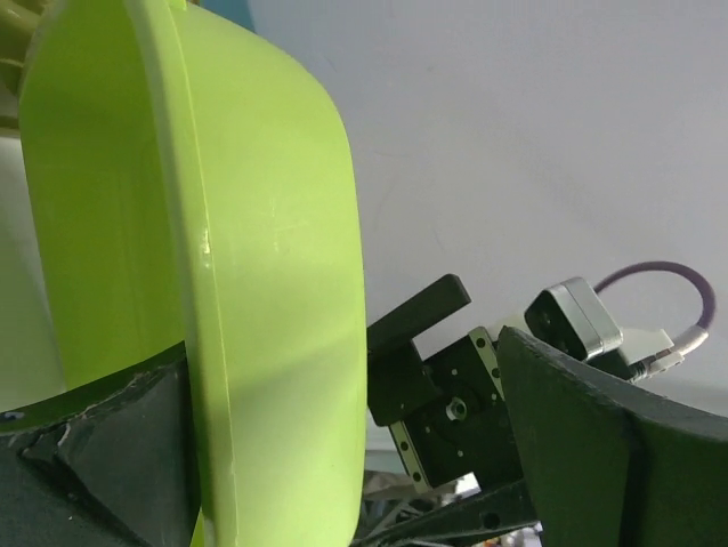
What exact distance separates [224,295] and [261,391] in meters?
0.03

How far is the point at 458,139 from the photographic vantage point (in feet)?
2.27

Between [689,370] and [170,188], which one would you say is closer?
[170,188]

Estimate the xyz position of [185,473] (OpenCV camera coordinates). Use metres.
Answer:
(-0.044, 0.049, 0.109)

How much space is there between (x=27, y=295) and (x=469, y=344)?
35.6cm

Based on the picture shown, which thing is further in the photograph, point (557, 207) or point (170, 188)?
point (557, 207)

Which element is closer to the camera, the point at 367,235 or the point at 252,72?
the point at 252,72

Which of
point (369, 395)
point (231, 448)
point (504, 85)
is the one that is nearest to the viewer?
point (231, 448)

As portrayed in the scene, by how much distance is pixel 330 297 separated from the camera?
13.7cm

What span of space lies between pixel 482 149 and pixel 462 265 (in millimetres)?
189

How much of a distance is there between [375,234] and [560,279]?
0.31 metres

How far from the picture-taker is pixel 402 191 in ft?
2.41

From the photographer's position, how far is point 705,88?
0.61 m

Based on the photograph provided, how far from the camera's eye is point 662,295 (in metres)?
0.70

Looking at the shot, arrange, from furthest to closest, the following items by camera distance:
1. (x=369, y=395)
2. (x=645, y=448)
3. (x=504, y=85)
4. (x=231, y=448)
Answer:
1. (x=504, y=85)
2. (x=369, y=395)
3. (x=231, y=448)
4. (x=645, y=448)

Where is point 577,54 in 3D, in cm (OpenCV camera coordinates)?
(30.1, -30.9, 62.7)

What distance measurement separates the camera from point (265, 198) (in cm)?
11.9

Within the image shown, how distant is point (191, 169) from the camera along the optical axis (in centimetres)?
10.5

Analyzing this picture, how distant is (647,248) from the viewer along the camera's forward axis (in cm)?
68.0

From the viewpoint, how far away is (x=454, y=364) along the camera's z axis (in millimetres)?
279

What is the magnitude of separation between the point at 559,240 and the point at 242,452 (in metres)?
0.69

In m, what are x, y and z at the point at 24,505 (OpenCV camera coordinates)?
(-0.047, 0.032, 0.061)

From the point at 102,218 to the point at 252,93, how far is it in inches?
7.26
